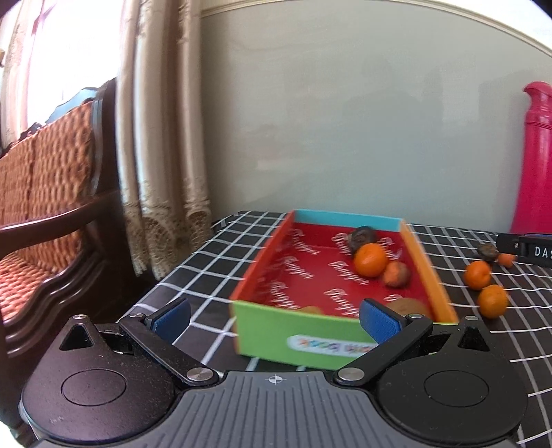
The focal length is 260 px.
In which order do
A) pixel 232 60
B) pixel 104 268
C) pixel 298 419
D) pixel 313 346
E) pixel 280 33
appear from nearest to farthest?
pixel 298 419, pixel 313 346, pixel 280 33, pixel 232 60, pixel 104 268

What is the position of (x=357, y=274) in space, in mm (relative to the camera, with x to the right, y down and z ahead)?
(105, 47, 321)

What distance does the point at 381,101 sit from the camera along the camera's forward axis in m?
0.470

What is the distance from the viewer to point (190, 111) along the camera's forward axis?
0.502 m

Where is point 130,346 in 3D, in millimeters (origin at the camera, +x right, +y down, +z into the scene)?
(-55, 41, 79)

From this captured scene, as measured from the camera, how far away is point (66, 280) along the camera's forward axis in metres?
0.468

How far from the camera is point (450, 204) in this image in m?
0.501

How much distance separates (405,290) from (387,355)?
245 millimetres

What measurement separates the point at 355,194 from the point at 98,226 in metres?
0.628

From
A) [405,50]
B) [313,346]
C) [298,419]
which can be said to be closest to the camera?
[298,419]

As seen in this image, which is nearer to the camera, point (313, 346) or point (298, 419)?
point (298, 419)

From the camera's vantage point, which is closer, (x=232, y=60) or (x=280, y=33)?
(x=280, y=33)

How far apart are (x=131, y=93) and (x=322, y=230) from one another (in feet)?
1.619

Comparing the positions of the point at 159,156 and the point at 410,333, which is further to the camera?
the point at 159,156

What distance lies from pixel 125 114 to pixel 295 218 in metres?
0.433

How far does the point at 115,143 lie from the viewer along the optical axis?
1.769ft

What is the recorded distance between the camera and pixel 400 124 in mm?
477

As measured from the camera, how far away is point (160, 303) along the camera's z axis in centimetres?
26.5

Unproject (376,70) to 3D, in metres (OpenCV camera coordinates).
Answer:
(0.217, -0.368, 0.445)

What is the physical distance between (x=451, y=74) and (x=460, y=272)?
44.5cm

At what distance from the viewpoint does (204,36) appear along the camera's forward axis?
49.8 centimetres

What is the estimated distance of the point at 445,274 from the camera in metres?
0.313

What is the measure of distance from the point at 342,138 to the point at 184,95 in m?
0.364
